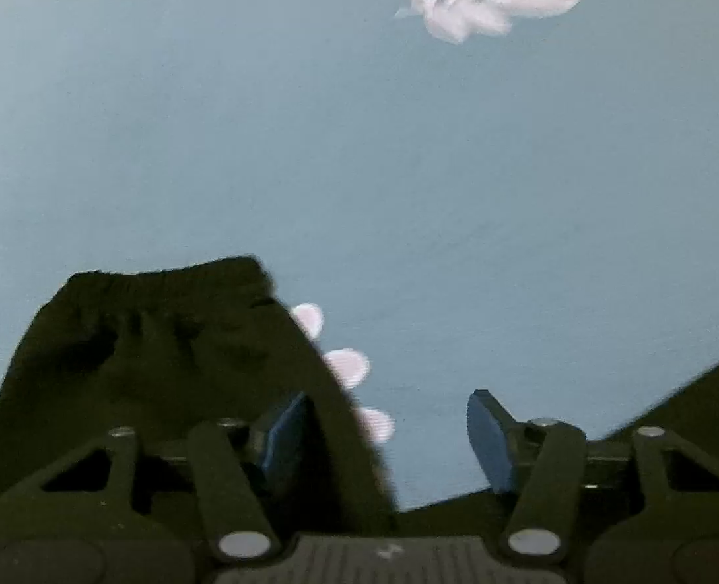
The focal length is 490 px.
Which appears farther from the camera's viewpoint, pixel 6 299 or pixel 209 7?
pixel 209 7

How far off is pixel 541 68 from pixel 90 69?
0.324 metres

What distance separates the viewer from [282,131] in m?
0.250

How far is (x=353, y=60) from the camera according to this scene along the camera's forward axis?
0.268 meters

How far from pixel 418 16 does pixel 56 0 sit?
1.383ft

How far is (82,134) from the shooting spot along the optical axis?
0.278 m

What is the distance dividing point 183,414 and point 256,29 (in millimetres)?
257

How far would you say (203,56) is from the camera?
292 millimetres

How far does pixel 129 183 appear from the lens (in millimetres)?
251

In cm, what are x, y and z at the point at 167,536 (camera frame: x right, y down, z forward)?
(-2.8, 3.5, 6.0)

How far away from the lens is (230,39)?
0.296 m

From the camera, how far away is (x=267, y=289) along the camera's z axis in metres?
0.210

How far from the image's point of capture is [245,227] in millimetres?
227

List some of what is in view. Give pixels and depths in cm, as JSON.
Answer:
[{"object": "gathered elastic hem", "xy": [170, 286], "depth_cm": 20.2}]

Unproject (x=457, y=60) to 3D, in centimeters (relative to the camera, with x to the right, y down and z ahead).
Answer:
(5.6, -13.5, 25.9)

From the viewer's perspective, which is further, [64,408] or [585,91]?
[585,91]

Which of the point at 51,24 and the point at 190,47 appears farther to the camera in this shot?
the point at 51,24

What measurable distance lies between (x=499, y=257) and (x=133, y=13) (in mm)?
366
